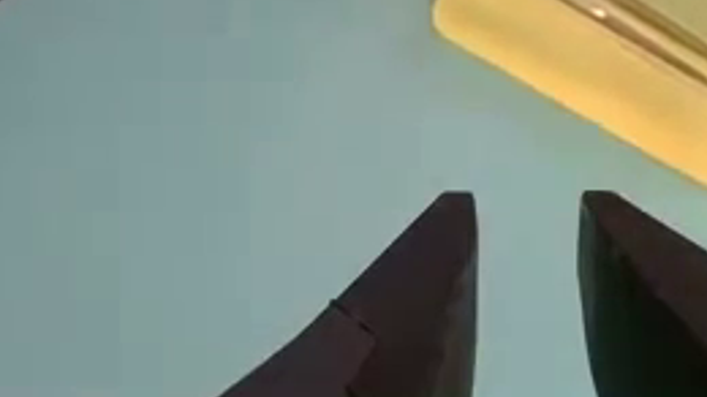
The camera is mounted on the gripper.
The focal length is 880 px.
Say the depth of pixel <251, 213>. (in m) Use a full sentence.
Pixel <251, 213> appears at a camera distance of 0.395 meters.
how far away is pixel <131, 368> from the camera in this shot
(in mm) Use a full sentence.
The camera sees pixel <131, 368> at a depth of 336 millimeters.
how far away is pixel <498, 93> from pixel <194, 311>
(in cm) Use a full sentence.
The 3D distance between pixel <194, 311> and pixel <498, 93> comes to 23.3 centimeters.
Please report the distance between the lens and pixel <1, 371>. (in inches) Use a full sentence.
The distance from the camera to pixel <1, 371> is 12.6 inches.
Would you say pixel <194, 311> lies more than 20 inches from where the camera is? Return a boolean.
false
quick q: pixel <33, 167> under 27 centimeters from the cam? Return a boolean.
false
